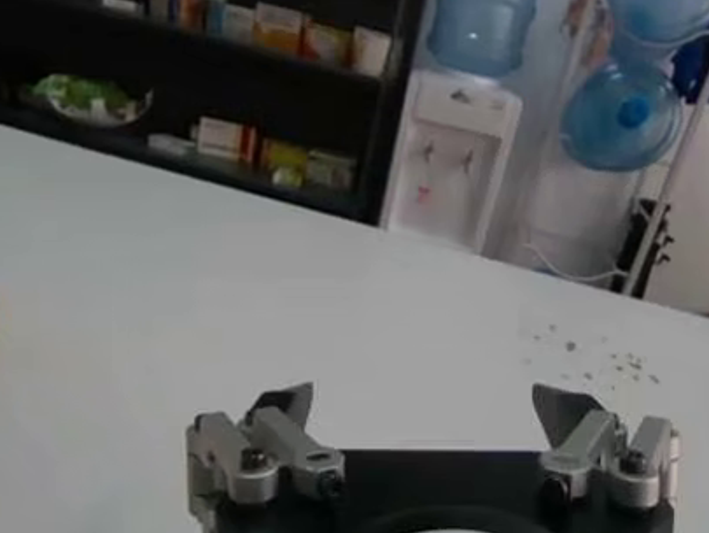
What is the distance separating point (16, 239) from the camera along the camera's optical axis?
47.3 centimetres

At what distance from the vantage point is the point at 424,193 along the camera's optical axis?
157.6 cm

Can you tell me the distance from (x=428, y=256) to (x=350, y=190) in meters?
1.29

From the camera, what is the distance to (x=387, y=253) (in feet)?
1.92

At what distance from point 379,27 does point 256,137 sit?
0.53m

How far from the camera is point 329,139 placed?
190.3cm

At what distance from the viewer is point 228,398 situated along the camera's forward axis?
1.127ft

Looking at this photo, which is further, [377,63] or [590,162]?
[377,63]

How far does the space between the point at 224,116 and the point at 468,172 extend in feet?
2.96

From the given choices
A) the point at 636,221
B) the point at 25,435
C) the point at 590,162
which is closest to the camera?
the point at 25,435

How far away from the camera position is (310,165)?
6.092ft

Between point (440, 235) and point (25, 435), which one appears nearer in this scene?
point (25, 435)

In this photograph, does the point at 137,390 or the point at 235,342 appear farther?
the point at 235,342

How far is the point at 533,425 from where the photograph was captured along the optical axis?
1.211ft

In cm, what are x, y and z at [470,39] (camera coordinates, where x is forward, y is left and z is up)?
(146.1, -30.2, 58.9)

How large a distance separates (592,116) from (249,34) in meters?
1.05

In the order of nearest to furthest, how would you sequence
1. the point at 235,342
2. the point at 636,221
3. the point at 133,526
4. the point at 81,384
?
the point at 133,526 < the point at 81,384 < the point at 235,342 < the point at 636,221

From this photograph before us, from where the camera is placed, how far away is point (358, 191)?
1855 mm

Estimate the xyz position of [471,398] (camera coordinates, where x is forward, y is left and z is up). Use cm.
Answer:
(38.4, -8.0, -8.9)

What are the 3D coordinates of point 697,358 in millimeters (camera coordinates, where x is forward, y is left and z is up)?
(496, -311, -83)

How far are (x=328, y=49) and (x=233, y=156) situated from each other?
46.7 cm

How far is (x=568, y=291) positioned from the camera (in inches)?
22.92

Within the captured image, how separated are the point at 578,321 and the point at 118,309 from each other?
388mm
